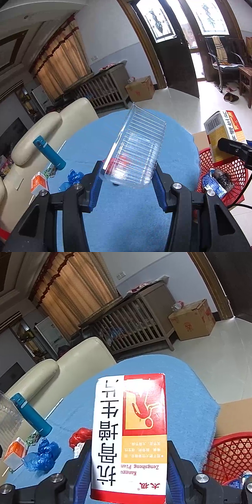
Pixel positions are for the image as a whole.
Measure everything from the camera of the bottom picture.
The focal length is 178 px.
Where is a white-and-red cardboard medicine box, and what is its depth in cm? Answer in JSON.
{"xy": [130, 439], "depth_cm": 9.4}
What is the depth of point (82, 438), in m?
0.465
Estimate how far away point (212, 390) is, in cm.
126.6
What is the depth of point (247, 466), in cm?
29.9
